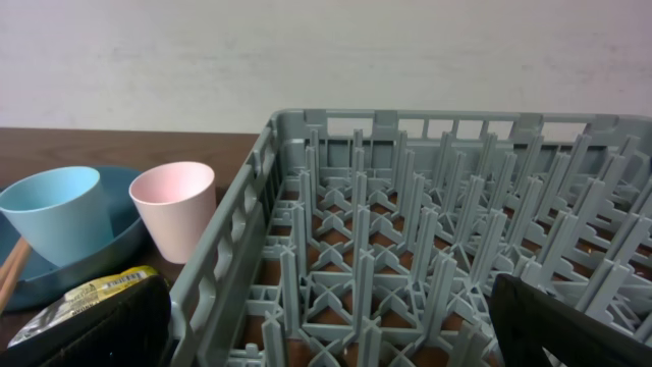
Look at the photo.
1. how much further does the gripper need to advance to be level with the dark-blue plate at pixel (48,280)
Depth-wise, along the approach, the dark-blue plate at pixel (48,280) lies in front of the fingers by 13.1 cm.
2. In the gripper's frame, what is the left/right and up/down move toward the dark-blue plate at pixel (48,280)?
The alignment correction needed for the dark-blue plate at pixel (48,280) in the gripper's own frame is 22.0 cm left and 10.9 cm down.
